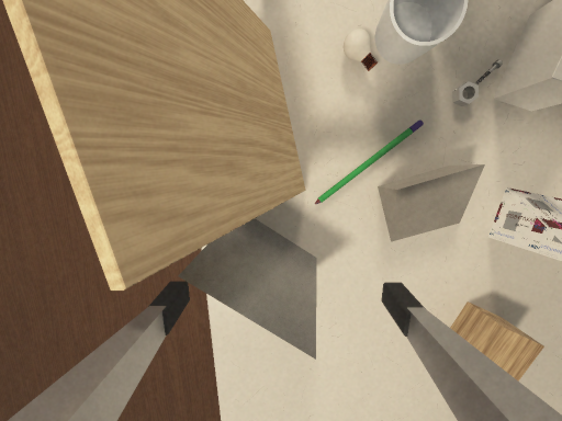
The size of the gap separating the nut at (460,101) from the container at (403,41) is 51 mm.
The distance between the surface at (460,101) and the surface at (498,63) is 50 mm.
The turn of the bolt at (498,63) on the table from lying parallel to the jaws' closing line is 45°.
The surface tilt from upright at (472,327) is 0°.
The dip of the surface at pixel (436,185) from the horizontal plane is 36°.
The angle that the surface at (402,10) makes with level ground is 1°.
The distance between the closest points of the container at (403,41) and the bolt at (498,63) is 63 mm.
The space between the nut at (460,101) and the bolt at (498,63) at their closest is 6 mm.
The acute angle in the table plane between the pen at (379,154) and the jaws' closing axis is 39°.
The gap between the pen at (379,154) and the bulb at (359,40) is 73 mm.
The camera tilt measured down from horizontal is 81°.
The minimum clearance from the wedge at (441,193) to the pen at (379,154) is 25 mm.
